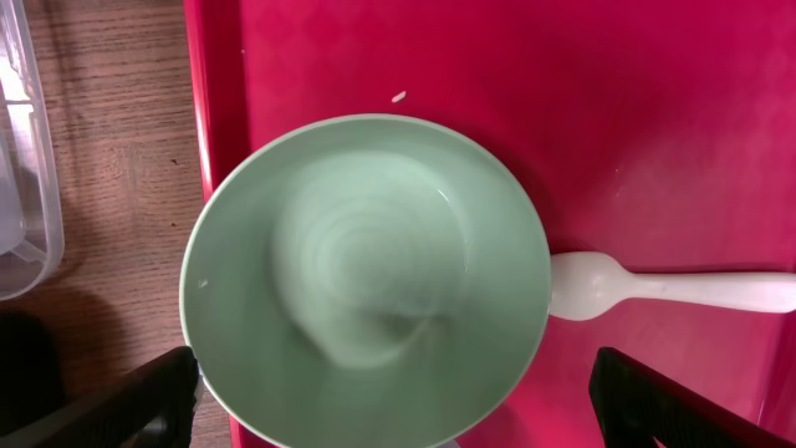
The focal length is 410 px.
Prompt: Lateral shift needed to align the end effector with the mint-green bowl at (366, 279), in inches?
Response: It comes to 0.5 in left.

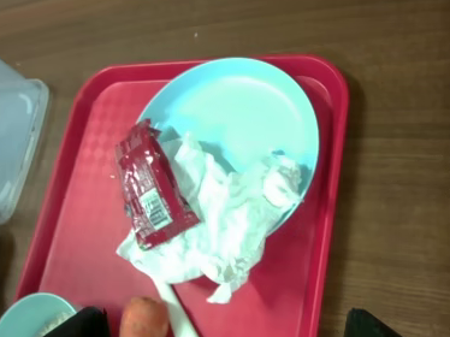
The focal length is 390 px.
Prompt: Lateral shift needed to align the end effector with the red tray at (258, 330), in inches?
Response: It comes to 1.0 in right.

